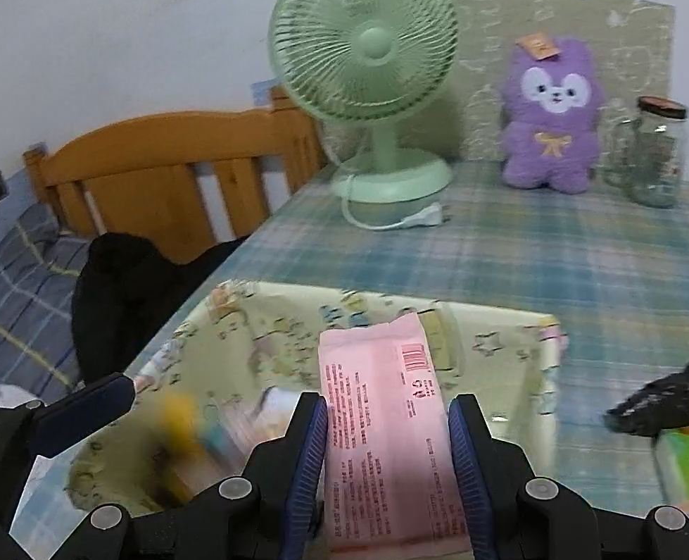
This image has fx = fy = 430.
**Question:** What distance separates the pink soft pack at (383, 439) from the camera? Give it in m. No need to be exact.
**Answer:** 0.12 m

**Question:** Given the black bag at (672, 394) and the purple plush toy at (550, 122), return the one farther from the camera.
**Answer:** the purple plush toy

**Question:** Can you tell me whether the surface at (686, 401) or the green desk fan at (370, 72) is closer to the camera?
**Answer:** the surface at (686, 401)

**Question:** Which is further into the scene, the surface at (371, 540) or the surface at (411, 33)?
**Answer:** the surface at (411, 33)

**Question:** How much deeper does the surface at (687, 99) sit in the image than the surface at (136, 537)? Give it in m. No need to be exact.
**Answer:** 0.38 m

**Question:** What's the straight distance from the black bag at (672, 394) over to the surface at (416, 249)? Give it in m. No need to be exact.
**Answer:** 0.29 m

**Question:** how far away is the surface at (416, 249) from the camera in this shot
Give it in m. No need to be exact.
**Answer:** 0.45 m

